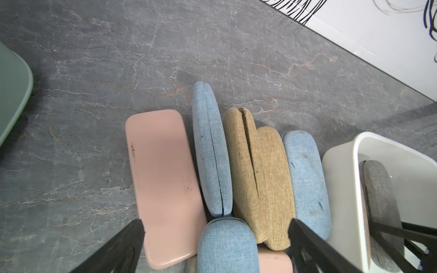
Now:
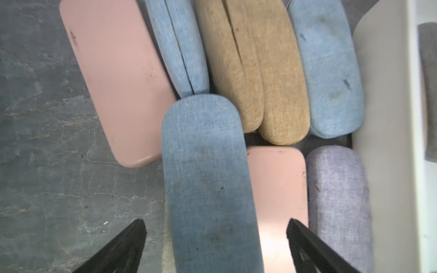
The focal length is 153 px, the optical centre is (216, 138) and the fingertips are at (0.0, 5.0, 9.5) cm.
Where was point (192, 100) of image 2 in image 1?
[226, 229]
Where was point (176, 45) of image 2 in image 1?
[217, 181]
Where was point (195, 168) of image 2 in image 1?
out of view
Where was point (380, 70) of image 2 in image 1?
[340, 199]
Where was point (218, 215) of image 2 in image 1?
out of view
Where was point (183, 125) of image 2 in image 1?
[219, 251]
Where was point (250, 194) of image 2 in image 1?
out of view
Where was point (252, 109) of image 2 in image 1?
[263, 233]
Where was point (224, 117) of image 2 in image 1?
[247, 246]
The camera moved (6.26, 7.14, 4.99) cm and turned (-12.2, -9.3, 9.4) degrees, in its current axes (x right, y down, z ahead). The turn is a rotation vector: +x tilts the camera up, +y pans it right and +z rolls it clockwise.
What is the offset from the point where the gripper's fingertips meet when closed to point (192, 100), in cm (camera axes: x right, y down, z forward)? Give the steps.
Same point in image 1: (226, 229)
Lens distortion: small, but non-square pixels can throw off triangulation
Estimated depth ≈ 11.0 cm
Right of the camera ≈ -1.7 cm
Down from the camera ≈ -2.5 cm
From the fingertips = (right, down, depth) - fingertips = (-1.7, -2.5, 11.0) - (0.0, 5.0, 9.5) = (-1.7, -7.5, 1.5) cm
Between the fingers? no
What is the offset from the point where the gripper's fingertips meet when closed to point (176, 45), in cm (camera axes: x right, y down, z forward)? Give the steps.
Same point in image 1: (217, 181)
Lens distortion: small, but non-square pixels can throw off triangulation
Estimated depth ≈ 11.7 cm
Right of the camera ≈ -3.1 cm
Down from the camera ≈ -6.6 cm
From the fingertips = (right, down, depth) - fingertips = (-3.1, -6.6, 11.7) - (0.0, 5.0, 9.5) = (-3.1, -11.6, 2.2) cm
Between the fingers? no
